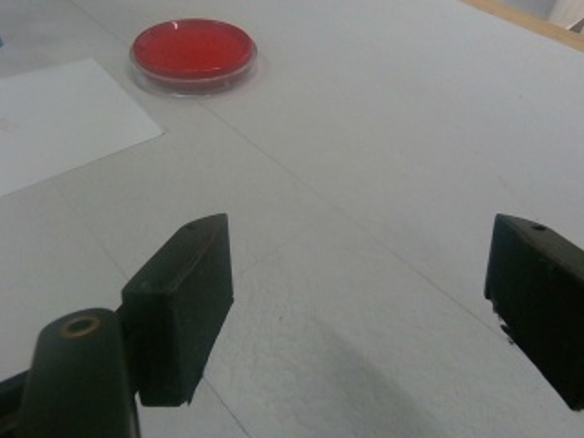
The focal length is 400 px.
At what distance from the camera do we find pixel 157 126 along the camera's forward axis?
0.744 feet

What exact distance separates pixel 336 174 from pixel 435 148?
65mm

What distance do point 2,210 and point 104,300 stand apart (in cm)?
7.1

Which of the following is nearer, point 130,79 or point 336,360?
point 336,360

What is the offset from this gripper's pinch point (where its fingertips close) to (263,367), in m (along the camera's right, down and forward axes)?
(-0.028, 0.043, 0.028)

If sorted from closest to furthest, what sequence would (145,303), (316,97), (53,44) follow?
(145,303) → (316,97) → (53,44)

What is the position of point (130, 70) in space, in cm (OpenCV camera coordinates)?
(-10.4, -9.7, 26.5)

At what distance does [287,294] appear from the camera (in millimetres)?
159

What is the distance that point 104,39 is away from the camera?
11.47 inches

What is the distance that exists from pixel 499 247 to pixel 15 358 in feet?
0.51

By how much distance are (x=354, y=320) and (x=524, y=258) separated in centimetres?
8.1

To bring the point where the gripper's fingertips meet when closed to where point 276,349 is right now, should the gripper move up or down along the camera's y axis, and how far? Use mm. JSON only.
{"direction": "down", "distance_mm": 39}

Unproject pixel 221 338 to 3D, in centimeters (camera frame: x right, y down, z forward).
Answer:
(-2.5, 4.3, 14.6)

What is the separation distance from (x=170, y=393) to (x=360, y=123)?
201 millimetres

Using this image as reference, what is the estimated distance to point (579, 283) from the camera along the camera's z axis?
0.07 metres

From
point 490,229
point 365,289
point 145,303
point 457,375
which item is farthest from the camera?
point 490,229

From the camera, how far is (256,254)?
0.561 ft

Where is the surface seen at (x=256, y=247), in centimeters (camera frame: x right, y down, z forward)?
(-1.5, 1.2, 17.4)

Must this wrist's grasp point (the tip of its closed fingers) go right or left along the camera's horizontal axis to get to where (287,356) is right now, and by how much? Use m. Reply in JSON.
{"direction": "left", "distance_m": 0.019}

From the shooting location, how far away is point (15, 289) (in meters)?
0.16

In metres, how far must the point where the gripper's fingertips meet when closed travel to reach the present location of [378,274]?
0.06

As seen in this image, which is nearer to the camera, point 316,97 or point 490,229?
point 490,229

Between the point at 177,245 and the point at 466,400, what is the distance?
112 mm

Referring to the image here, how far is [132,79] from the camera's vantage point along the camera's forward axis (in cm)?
25.9

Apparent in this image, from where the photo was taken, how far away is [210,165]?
208mm

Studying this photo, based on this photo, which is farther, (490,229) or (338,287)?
(490,229)

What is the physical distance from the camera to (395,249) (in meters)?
0.17
